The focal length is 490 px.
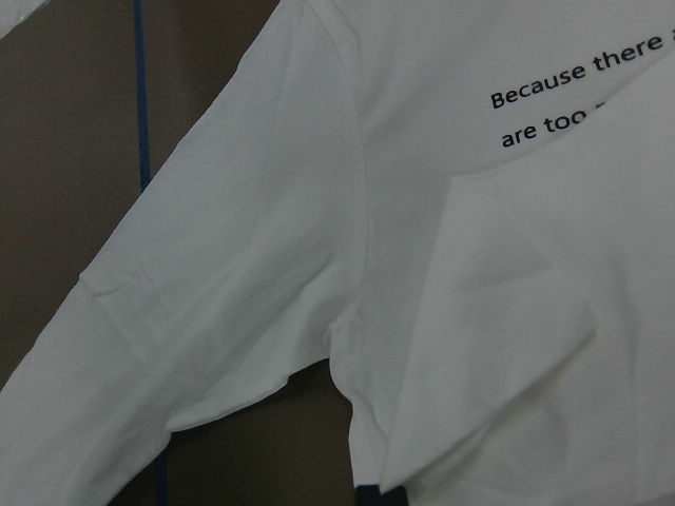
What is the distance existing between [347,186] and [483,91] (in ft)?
0.302

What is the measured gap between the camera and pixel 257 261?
31.6 centimetres

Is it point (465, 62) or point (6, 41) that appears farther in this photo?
point (6, 41)

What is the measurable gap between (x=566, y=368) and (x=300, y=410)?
146 mm

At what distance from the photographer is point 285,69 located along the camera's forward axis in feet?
1.095

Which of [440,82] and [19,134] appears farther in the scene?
[19,134]

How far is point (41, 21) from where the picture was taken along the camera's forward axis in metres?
0.502

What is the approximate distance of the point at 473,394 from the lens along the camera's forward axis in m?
0.221

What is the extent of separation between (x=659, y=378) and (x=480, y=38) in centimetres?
19.2

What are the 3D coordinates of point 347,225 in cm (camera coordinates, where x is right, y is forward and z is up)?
(0.5, 28.9, 1.6)

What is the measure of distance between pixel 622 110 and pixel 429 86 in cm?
10.0

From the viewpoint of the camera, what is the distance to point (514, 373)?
0.722ft

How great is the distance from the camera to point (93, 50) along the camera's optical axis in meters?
0.447

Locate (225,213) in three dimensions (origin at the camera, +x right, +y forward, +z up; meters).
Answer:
(-0.078, 0.337, 0.026)

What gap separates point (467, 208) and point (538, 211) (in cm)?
3.4

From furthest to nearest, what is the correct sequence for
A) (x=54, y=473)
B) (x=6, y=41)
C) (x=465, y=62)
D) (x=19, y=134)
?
1. (x=6, y=41)
2. (x=19, y=134)
3. (x=54, y=473)
4. (x=465, y=62)

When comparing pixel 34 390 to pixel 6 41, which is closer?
pixel 34 390

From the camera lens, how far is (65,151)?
1.445ft

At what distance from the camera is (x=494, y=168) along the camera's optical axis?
0.830ft

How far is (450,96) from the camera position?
0.272 metres

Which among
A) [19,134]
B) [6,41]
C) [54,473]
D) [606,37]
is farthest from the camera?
[6,41]

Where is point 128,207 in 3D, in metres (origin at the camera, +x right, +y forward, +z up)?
(-0.167, 0.387, 0.035)

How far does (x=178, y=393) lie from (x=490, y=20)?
0.300m
